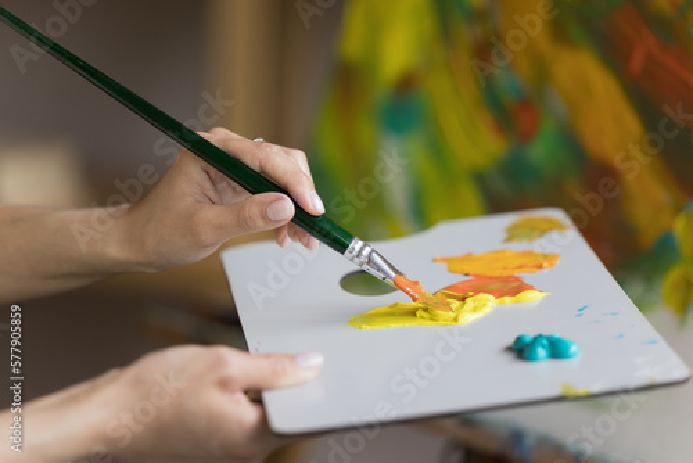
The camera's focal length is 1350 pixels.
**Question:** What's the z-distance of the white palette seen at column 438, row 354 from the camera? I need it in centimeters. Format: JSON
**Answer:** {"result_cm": 82.7}

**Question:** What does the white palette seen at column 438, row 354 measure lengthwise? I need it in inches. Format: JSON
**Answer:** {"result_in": 10.6}

